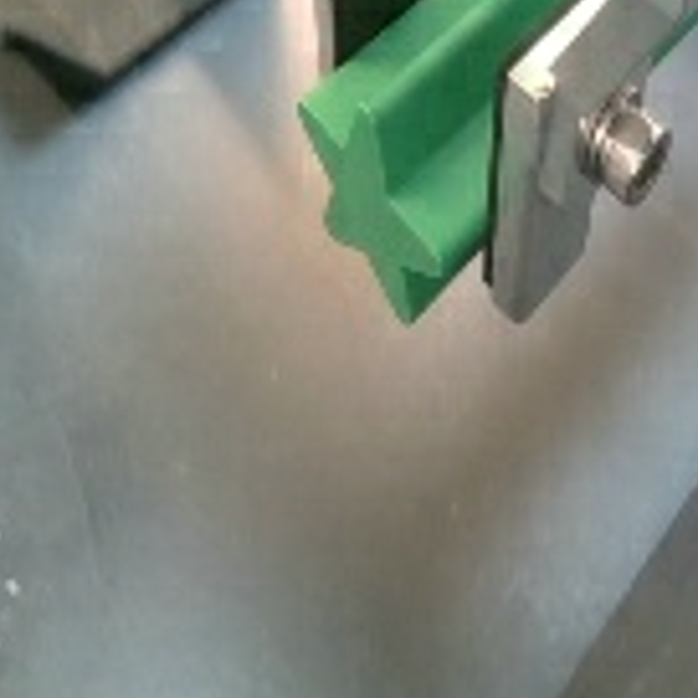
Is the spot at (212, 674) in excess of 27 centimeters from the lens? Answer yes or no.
no

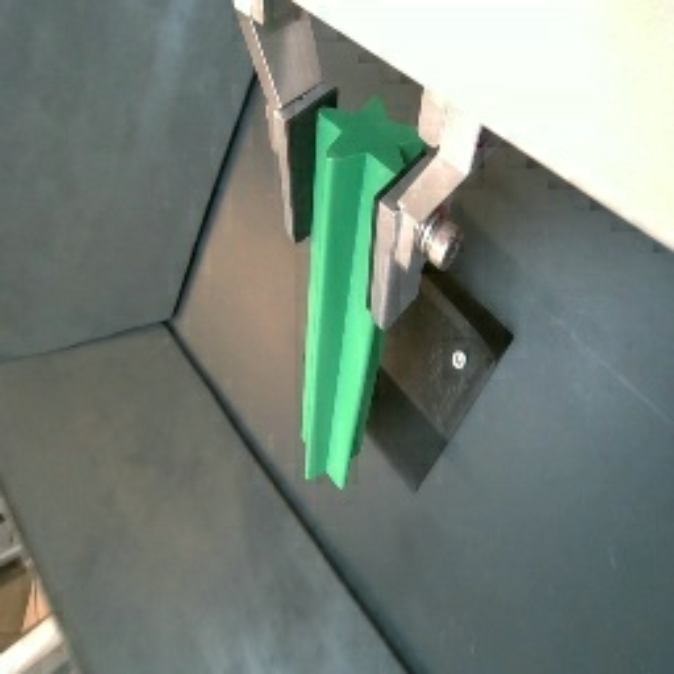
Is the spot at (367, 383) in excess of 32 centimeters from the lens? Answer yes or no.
no

